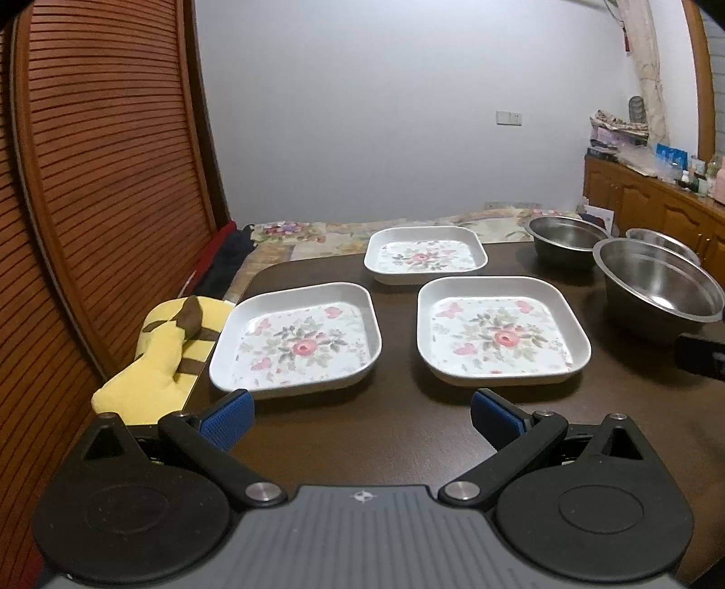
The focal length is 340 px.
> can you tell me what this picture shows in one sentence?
an open black gripper with blue pads faces a dark table holding three white flower-patterned trays and some metal bowls, in a room with slatted wooden doors on the left and a yellow plush item nearby.
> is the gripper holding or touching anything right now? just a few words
no, it's empty
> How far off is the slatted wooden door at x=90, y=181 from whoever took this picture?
I'd estimate 52.5 cm.
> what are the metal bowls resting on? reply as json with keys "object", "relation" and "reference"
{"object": "metal bowls", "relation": "on", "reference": "dark brown table"}
